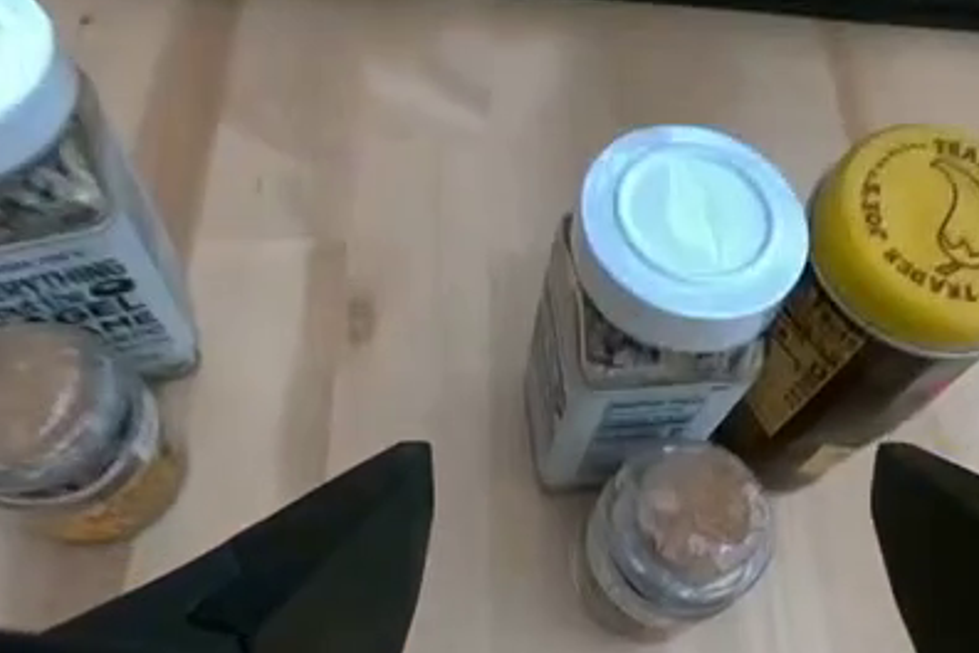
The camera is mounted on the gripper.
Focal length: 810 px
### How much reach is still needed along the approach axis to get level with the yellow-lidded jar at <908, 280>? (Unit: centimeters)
4.9cm.

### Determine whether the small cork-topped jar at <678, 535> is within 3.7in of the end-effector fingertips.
Yes.

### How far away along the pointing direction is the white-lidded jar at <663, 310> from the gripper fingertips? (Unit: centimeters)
3.8cm.

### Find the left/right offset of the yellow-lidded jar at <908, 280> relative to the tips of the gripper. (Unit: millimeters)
Right by 51mm.

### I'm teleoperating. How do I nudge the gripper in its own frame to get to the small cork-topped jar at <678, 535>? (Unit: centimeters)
Right by 1.1cm, then down by 4.6cm, then forward by 5.2cm.

